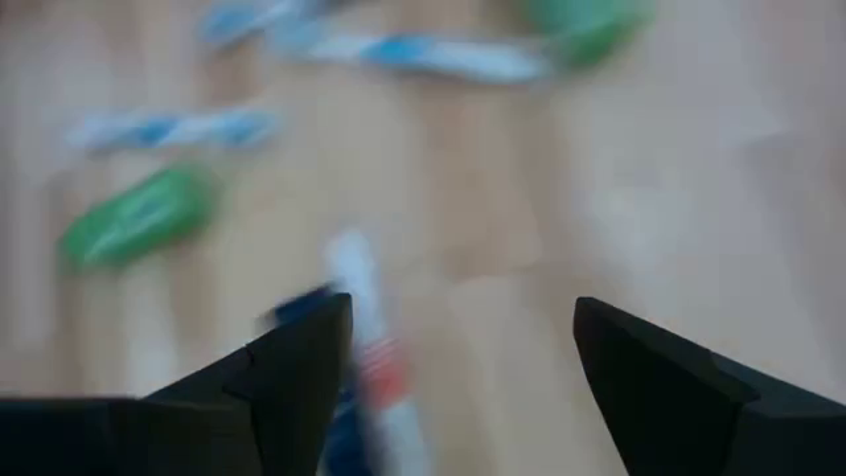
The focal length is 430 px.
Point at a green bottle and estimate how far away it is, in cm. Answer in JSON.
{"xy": [165, 206], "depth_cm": 24.2}
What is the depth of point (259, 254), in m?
0.250
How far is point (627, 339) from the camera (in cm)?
8.2
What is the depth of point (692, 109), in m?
0.208
